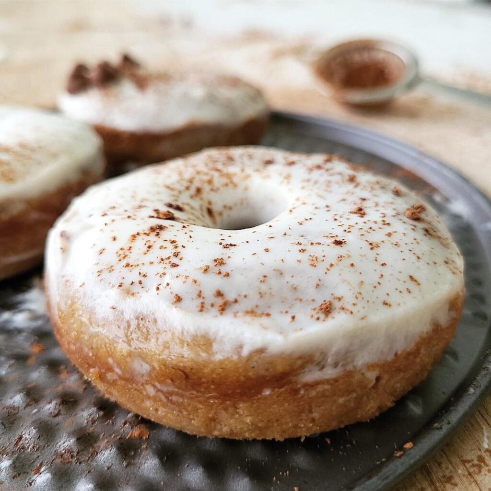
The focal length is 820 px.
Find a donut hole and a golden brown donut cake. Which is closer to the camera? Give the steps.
Donut hole: pixel (249, 208), depth ≈ 17.9 cm
Golden brown donut cake: pixel (251, 291), depth ≈ 14.5 cm
Depths: 14.5 < 17.9
Answer: golden brown donut cake
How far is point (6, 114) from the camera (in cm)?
22.0
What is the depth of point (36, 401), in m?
0.162
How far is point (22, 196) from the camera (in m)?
0.191
